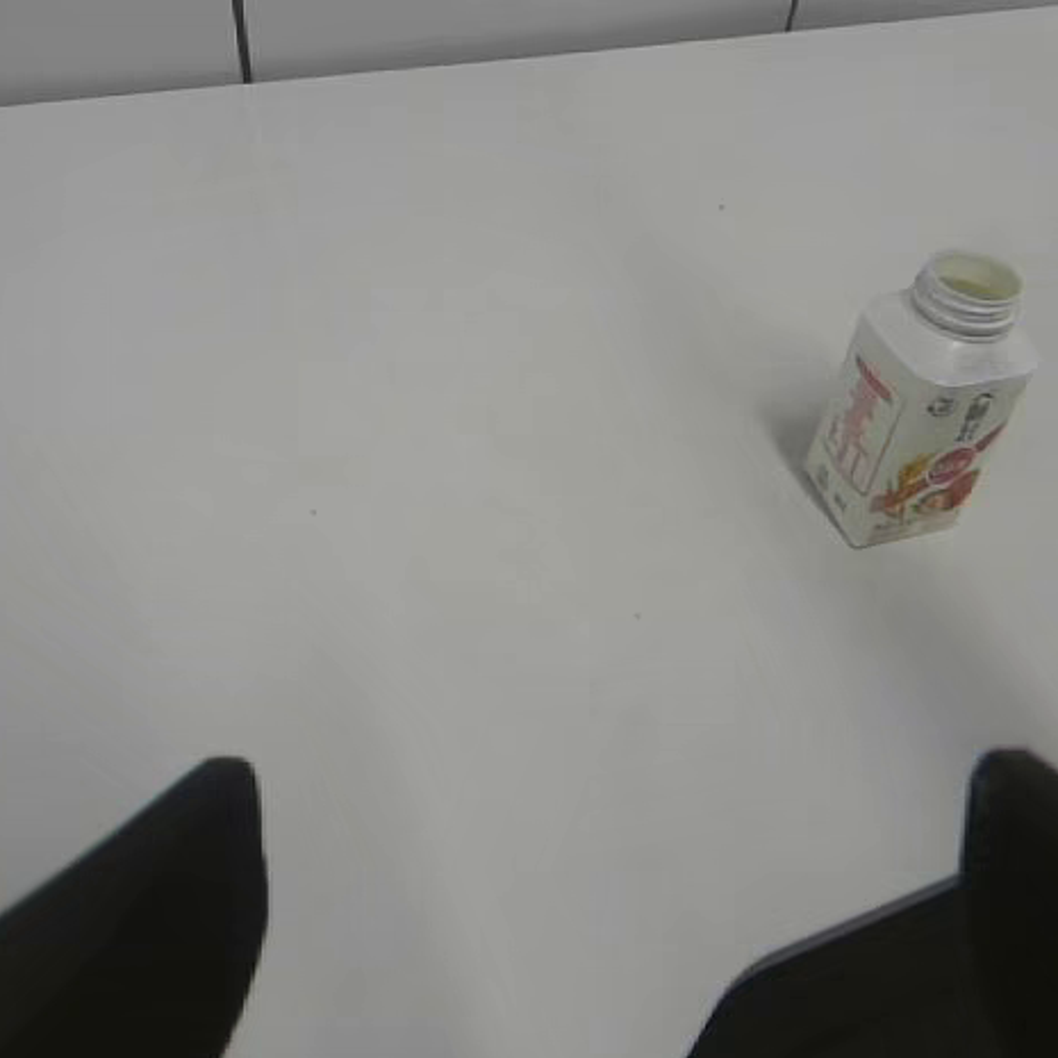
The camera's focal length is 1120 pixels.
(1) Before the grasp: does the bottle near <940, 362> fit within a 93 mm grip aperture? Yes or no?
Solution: yes
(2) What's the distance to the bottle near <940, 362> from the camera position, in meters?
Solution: 0.403 m
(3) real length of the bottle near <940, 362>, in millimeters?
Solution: 124 mm
